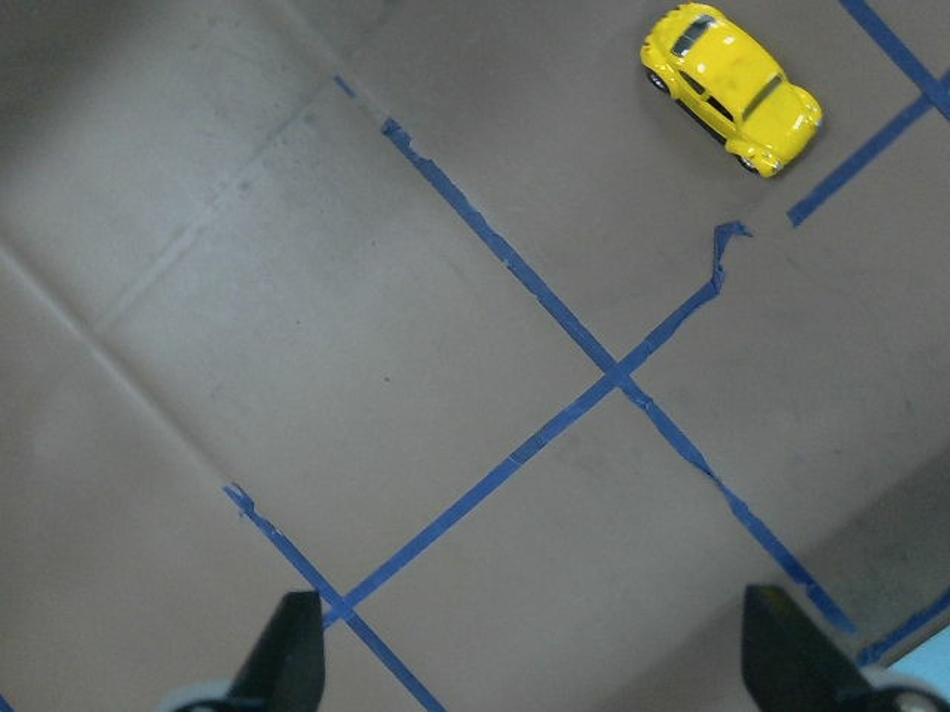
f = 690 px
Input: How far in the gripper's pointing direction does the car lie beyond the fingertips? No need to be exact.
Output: 226 mm
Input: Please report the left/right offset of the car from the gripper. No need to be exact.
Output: 107 mm right
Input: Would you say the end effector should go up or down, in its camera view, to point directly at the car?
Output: up
